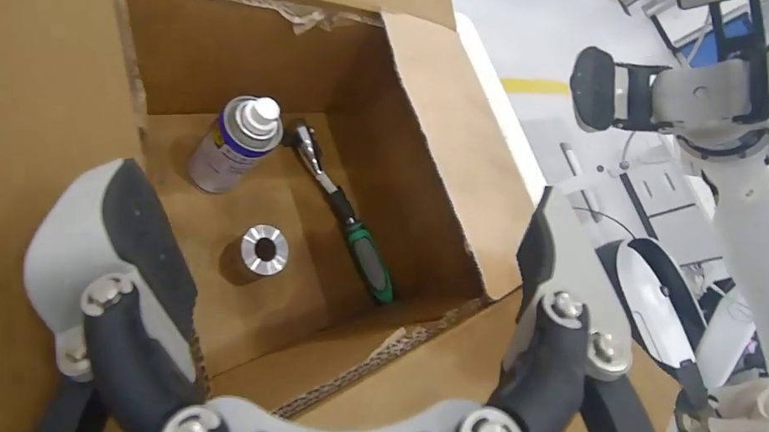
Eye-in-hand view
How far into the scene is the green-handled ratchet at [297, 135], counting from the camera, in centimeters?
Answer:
about 39.6 centimeters
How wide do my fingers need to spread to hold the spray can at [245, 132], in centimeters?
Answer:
about 4.1 centimeters
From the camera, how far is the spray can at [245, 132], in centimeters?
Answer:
about 27.3 centimeters
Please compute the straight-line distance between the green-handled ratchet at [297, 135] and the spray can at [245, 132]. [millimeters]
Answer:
about 125 millimeters
